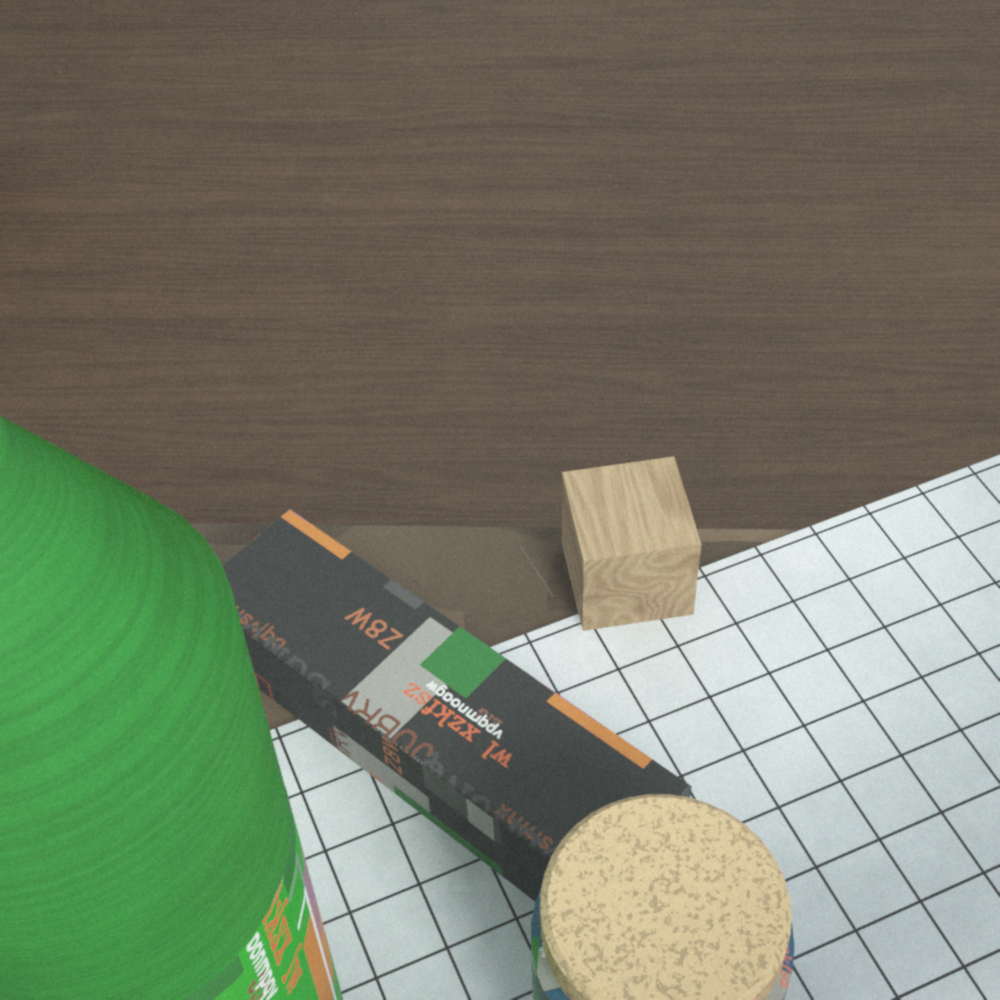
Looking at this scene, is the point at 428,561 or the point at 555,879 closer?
the point at 555,879

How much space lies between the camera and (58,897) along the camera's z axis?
28.2cm

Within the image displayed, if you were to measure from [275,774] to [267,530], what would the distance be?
0.235 meters

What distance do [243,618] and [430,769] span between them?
0.296 ft

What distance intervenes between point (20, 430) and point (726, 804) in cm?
32.9

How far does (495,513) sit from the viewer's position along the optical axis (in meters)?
1.736

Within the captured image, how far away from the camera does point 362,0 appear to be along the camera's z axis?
2411 mm

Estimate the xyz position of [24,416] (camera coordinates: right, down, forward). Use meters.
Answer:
(-0.568, -0.100, 1.856)

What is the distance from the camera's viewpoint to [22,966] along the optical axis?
30.0cm

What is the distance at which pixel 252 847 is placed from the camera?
32.3 cm

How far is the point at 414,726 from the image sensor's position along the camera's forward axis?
509 millimetres

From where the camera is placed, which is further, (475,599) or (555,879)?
(475,599)

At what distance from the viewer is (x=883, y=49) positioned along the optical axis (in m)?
2.284

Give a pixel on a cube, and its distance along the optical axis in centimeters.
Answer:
(629, 543), 55.0 centimeters

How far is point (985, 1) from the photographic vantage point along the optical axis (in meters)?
2.356

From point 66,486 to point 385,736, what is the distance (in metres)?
0.257

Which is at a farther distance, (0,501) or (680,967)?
(680,967)

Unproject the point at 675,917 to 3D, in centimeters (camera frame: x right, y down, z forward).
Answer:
(4.4, 10.5, 39.2)
